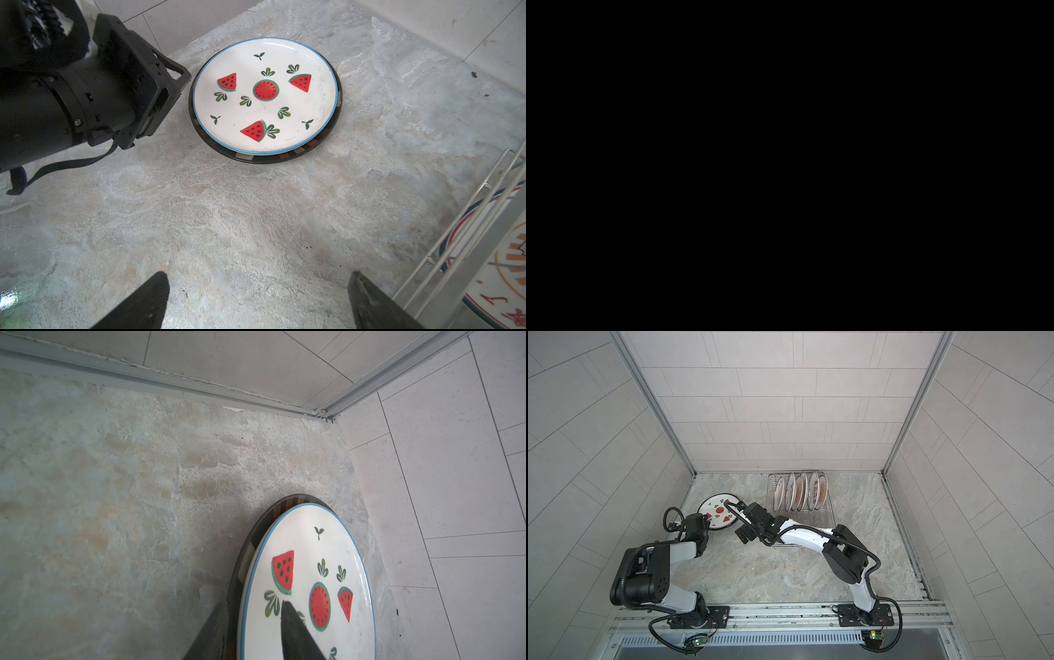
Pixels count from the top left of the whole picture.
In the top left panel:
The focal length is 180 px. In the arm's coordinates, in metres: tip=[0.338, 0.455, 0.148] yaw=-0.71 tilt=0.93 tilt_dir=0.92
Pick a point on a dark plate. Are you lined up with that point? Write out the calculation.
Dark plate: pixel (256, 159)
Where the gripper would land if lowered vertically: (259, 278)
Gap right in the image ≈ -0.001 m
Gap up in the image ≈ 0.123 m
Image right, in the arm's axes = (cos(yaw), sin(yaw)) = (cos(-0.71), sin(-0.71)) = (0.758, -0.652)
Image up, in the arm's axes = (-sin(yaw), cos(yaw)) = (0.652, 0.758)
Move = gap right × image right + gap up × image up = -0.001 × (0.758, -0.652) + 0.123 × (0.652, 0.758) = (0.079, 0.094) m
Goal = tip + move = (0.338, 0.455) + (0.079, 0.094) = (0.417, 0.549) m
Distance to move = √(0.079² + 0.094²) = 0.123 m
Lined up (within 0.02 m)? 0.123 ≥ 0.02, so no
